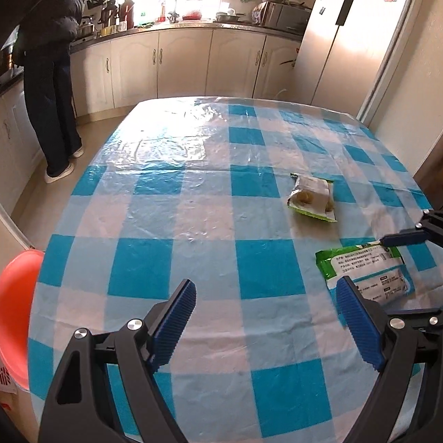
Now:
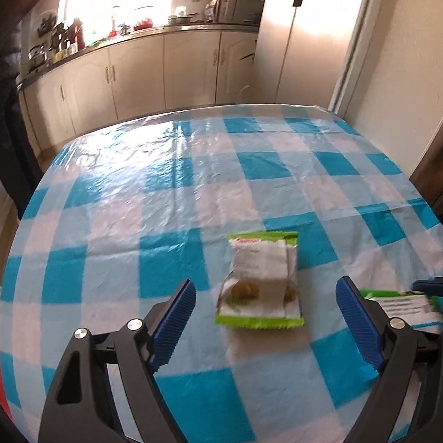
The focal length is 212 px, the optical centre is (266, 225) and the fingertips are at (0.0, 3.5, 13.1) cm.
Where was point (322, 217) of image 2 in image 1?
[347, 179]
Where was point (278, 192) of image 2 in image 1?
[319, 160]
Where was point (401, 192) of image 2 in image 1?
[404, 182]
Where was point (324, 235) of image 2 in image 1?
[348, 188]
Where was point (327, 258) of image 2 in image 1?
[349, 200]
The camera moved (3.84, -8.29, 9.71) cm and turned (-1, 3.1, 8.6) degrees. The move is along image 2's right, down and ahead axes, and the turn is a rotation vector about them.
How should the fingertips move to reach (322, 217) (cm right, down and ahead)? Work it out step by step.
Match in image 1: (347, 179)
Lens distortion: too large to triangulate
Depth by eye ≈ 20.8 cm
Right of the camera ≈ 5.7 cm
Down from the camera ≈ -0.8 cm
Offset = (right, down, depth) - fingertips = (5.7, -0.8, 20.8) - (0.0, 3.5, 13.1) = (5.7, -4.3, 7.7) cm
If I closed now, would that point be between the fingertips? no
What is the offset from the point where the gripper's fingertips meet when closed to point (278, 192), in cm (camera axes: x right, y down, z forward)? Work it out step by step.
Match in image 1: (319, 160)
Lens distortion: too large to triangulate
Depth by eye ≈ 22.0 cm
Right of the camera = (x - centre x) · depth / focal length = (278 - 266) · 22.0 / 212 = 1.2 cm
Down from the camera = (y - centre y) · depth / focal length = (192 - 225) · 22.0 / 212 = -3.4 cm
Offset = (right, down, depth) - fingertips = (1.2, -3.4, 22.0) - (0.0, 3.5, 13.1) = (1.2, -6.9, 8.9) cm
If I closed now, would that point be between the fingertips? no
